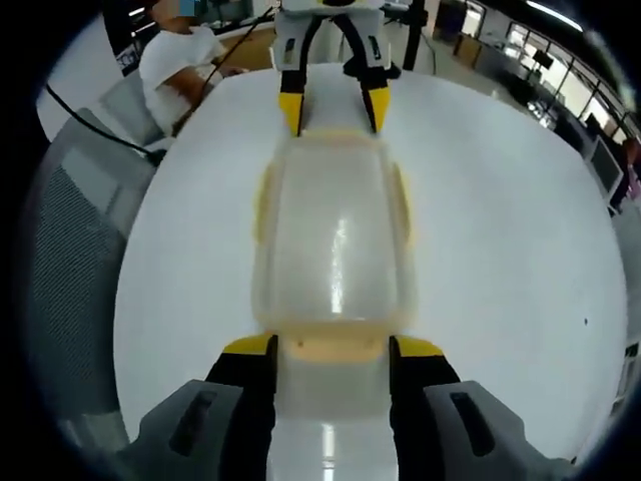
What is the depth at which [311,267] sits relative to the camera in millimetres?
145

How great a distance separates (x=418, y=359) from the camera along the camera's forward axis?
0.078 meters

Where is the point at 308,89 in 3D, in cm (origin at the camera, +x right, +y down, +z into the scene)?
(-3.0, -22.4, 24.9)

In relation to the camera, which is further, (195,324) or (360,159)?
(360,159)

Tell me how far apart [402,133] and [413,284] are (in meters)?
0.165

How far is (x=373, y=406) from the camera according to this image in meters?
0.107

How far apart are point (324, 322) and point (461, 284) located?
106 mm

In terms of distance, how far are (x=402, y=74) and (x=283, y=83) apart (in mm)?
286

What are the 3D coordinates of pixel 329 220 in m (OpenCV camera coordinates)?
(0.000, -0.017, 0.159)

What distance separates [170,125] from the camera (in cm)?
49.9

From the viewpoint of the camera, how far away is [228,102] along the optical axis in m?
0.250

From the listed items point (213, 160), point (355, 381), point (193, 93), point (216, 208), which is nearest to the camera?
point (355, 381)

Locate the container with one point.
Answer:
(335,230)

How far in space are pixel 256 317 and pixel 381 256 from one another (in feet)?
0.315

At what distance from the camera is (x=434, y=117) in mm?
223

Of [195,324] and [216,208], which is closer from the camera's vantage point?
[195,324]

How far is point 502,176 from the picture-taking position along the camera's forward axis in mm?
184

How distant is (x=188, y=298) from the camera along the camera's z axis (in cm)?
13.7
